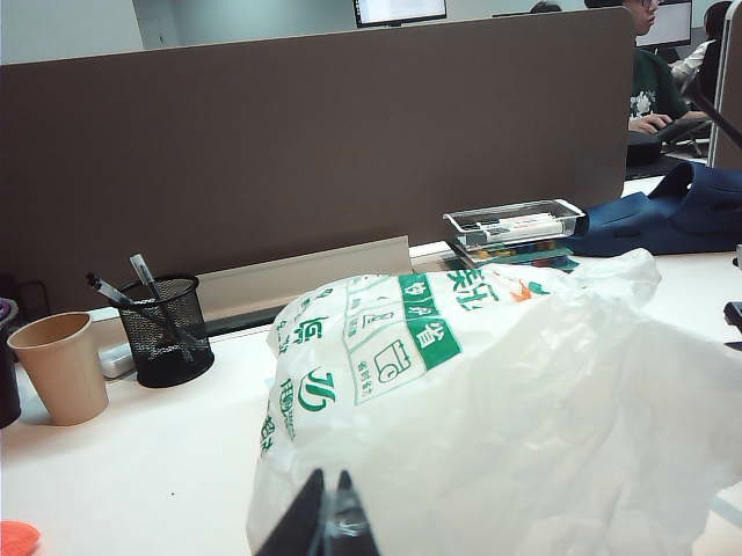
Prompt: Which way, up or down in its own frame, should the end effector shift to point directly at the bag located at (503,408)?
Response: Down.

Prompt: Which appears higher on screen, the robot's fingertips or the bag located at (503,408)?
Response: The bag located at (503,408).

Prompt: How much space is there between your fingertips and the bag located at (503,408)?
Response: Approx. 7.6 inches.

